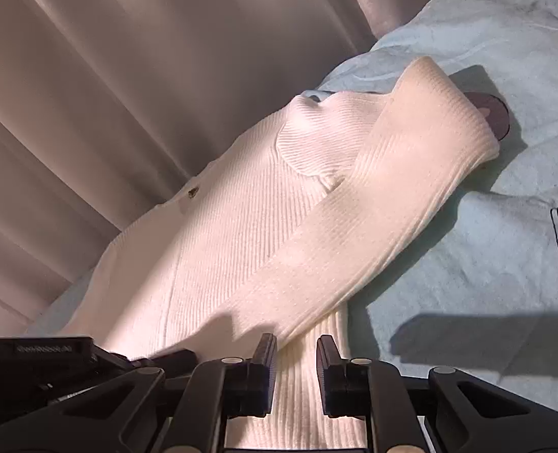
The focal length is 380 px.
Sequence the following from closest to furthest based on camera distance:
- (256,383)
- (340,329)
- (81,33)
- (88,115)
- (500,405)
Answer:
(500,405) < (256,383) < (340,329) < (81,33) < (88,115)

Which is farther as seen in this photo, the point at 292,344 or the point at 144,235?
the point at 144,235

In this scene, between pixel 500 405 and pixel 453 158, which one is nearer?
pixel 500 405

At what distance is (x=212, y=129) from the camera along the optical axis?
548 millimetres

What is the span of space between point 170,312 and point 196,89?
0.33m

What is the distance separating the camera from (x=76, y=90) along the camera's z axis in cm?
46.6

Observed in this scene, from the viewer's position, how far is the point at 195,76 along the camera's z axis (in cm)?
49.2

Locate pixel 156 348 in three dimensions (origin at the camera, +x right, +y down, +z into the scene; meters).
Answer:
(-0.102, 0.099, 0.291)

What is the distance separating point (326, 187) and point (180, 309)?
155 mm

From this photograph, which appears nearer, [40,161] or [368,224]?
[368,224]

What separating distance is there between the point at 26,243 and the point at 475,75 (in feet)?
2.31

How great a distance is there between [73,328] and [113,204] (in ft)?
0.67

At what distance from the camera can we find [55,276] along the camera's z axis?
0.64m

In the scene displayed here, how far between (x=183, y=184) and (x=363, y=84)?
1.134 ft

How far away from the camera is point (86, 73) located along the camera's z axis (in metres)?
0.46

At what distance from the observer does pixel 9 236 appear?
556mm

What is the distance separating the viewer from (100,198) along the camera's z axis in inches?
21.51

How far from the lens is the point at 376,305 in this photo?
0.619 feet

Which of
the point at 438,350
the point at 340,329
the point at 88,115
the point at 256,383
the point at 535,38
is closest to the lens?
the point at 256,383

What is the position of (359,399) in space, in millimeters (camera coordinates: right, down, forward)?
(20, 43, 87)

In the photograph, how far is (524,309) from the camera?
13.3 cm

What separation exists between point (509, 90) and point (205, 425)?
0.27m

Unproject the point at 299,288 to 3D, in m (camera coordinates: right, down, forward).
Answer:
(0.012, 0.036, 0.221)
